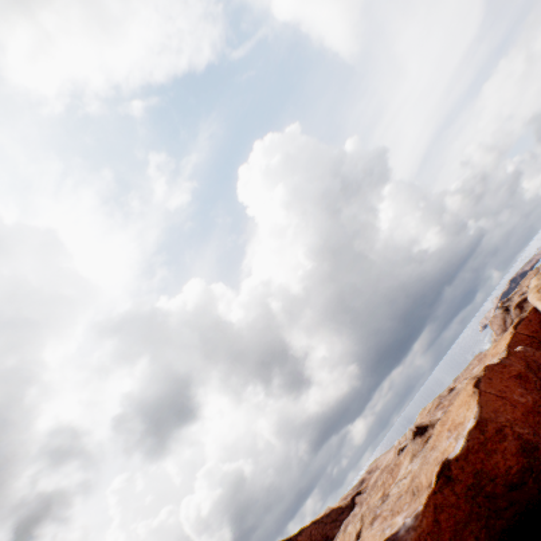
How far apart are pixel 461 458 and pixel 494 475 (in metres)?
2.80

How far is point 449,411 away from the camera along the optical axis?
127 ft

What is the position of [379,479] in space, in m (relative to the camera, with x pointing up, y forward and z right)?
(-29.43, 56.87, 15.14)

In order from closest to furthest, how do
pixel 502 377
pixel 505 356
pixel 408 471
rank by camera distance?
pixel 502 377 → pixel 408 471 → pixel 505 356

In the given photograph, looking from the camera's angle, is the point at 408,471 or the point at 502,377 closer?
the point at 502,377

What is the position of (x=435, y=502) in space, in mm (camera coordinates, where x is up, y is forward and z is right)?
(-15771, 27405, 11118)

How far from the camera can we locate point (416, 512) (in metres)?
26.9

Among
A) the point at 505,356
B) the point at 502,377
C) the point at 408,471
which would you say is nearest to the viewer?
the point at 502,377

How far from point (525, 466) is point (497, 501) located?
11.5 ft

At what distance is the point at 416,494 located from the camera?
110ft

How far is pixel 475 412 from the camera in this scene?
31.6 m

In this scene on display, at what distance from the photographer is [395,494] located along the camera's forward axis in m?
37.1

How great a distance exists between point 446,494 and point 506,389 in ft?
38.7

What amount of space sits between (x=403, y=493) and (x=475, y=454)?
9579mm

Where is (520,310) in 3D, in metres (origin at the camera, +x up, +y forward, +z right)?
(-7.78, 76.02, 44.10)

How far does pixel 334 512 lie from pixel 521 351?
44013mm

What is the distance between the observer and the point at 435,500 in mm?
27485

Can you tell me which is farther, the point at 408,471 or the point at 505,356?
the point at 505,356

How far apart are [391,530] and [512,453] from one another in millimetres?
10842

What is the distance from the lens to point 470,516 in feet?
92.7

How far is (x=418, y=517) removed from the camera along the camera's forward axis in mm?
26612

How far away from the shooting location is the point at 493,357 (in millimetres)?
62497
